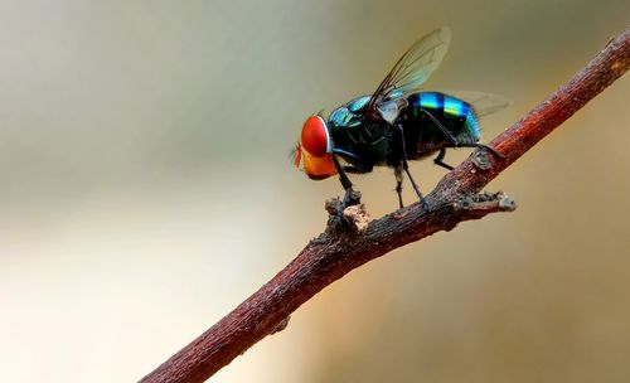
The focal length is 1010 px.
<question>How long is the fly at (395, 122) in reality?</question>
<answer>1.1 centimeters</answer>
